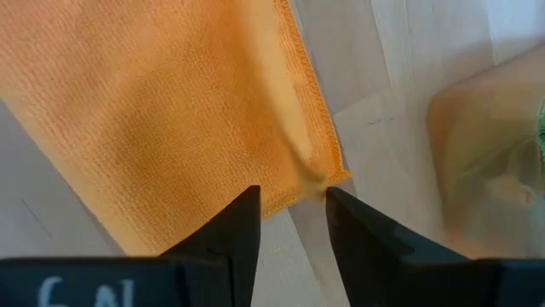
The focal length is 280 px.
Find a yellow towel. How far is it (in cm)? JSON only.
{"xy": [159, 93], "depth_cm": 13.2}
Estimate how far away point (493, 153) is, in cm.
15.9
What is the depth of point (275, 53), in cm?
14.8
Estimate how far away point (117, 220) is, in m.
0.133
